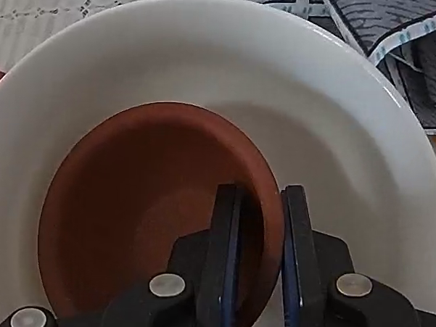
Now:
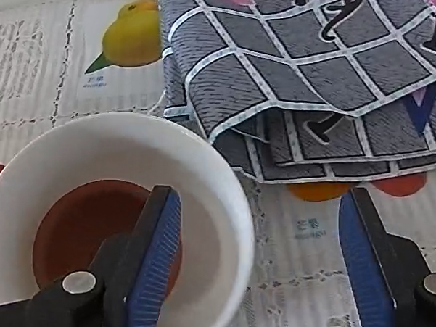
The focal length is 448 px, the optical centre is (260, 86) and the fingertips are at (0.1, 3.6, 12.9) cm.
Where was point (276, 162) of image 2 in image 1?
[434, 101]
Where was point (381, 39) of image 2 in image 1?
out of view
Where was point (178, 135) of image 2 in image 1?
[299, 39]
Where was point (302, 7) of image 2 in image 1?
out of view
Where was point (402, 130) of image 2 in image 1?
out of view
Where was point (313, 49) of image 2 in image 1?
out of view
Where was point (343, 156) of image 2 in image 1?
out of view
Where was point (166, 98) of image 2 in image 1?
out of view
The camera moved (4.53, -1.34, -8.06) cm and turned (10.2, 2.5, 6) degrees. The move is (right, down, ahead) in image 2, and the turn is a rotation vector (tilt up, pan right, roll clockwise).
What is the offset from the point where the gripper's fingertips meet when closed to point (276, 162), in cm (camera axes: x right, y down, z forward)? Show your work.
In image 1: (434, 101)
Lens distortion: large, but it has little effect on this depth
Without the rotation = (434, 101) rotated by (-10.2, -2.5, -6) degrees = (420, 164)
Disparity in x = 420 − 276 = 144 px
Pixels from centre = 420 − 260 = 160 px
Depth = (focal length × move right − pixels from centre × move ahead) / disparity = (448 × 4.53 − 160 × (-8.06)) / 144 = (2029.44 − (-1289.6)) / 144 = 3319.04 / 144 = 23.0 cm
Right of the camera = (x − centre x) × depth / focal length = (276 − 260) × 23.0 / 448 = 0.8 cm
Down from the camera = (y − centre y) × depth / focal length = (162 − 86) × 23.0 / 448 = 3.9 cm
From the fingertips = (right, down, depth) − fingertips = (0.8, 3.9, 23.0) − (0.1, 3.6, 12.9) = (0.7, 0.3, 10.1) cm
If I closed now, would that point be between the fingertips? no
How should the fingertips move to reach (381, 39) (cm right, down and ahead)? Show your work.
In image 1: out of view, so can't triangulate
Depth by eye ≈ 27.4 cm
Right of the camera ≈ 7.7 cm
Down from the camera ≈ -2.9 cm
From the fingertips = (right, down, depth) − fingertips = (7.7, -2.9, 27.4) − (0.1, 3.6, 12.9) = (7.6, -6.5, 14.5) cm
If I closed now, would that point be between the fingertips? no
